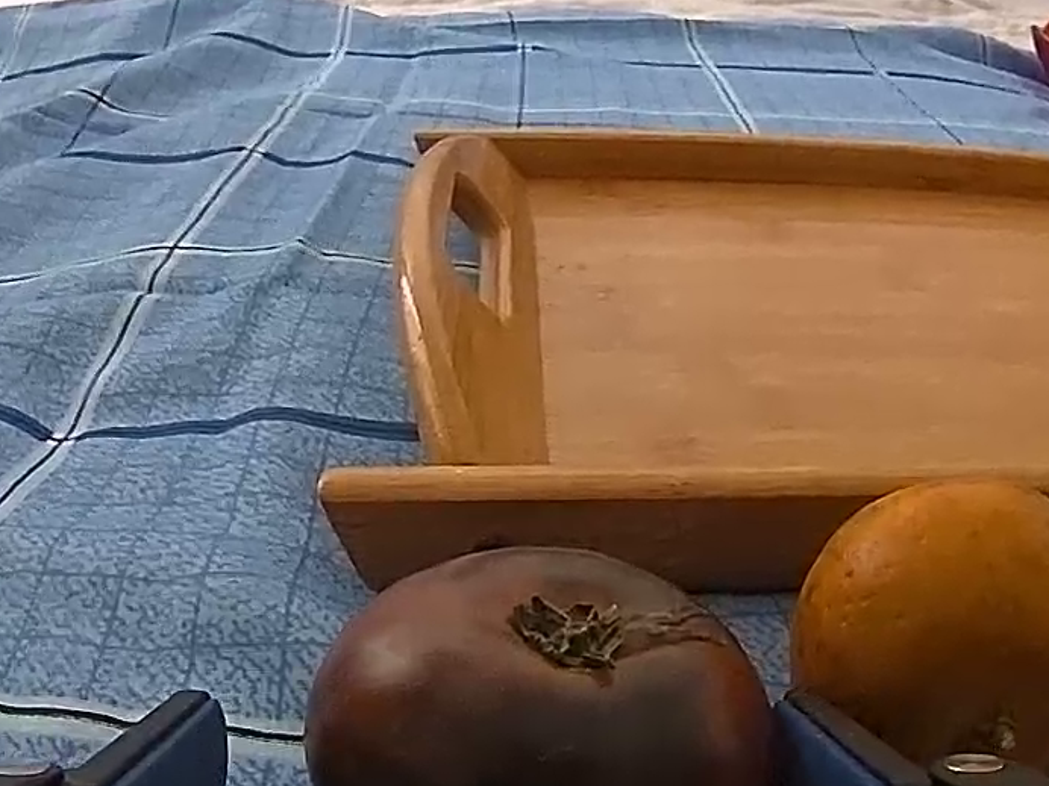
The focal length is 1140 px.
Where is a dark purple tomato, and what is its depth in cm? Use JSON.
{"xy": [538, 748], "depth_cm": 12.9}
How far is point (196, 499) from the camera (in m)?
0.233
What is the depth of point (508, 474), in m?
0.201
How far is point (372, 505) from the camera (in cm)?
19.9
